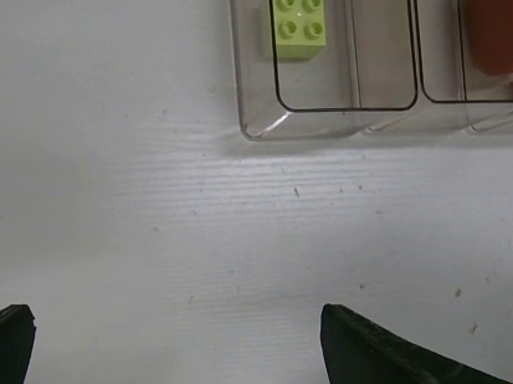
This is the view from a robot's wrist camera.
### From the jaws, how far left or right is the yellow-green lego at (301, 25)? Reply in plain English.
Roughly 6.9 centimetres to the right for the yellow-green lego at (301, 25).

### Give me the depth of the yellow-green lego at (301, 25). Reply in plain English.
Maybe 27.8 centimetres.

